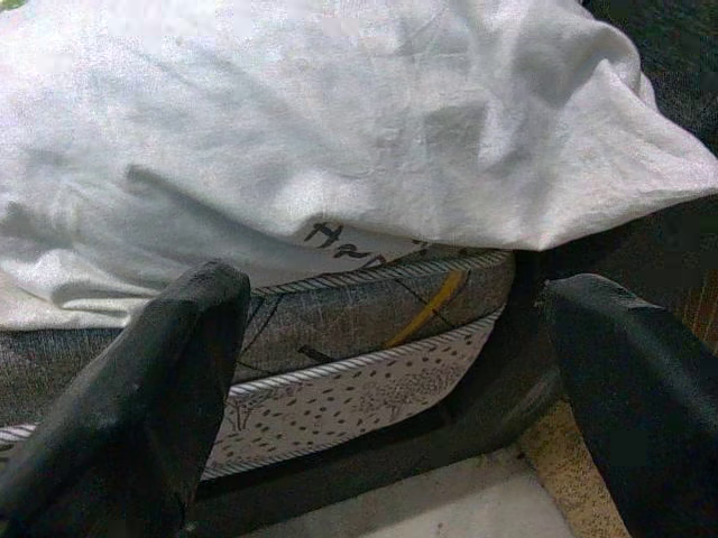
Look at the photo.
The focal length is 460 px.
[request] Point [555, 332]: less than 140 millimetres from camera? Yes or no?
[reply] Yes
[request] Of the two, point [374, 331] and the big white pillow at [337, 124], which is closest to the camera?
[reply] The big white pillow at [337, 124]
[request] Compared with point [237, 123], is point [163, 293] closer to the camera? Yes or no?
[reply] Yes
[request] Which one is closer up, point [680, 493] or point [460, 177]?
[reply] Point [680, 493]
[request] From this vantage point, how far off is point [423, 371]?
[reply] 382 millimetres
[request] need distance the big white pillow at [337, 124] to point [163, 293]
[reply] 137 millimetres
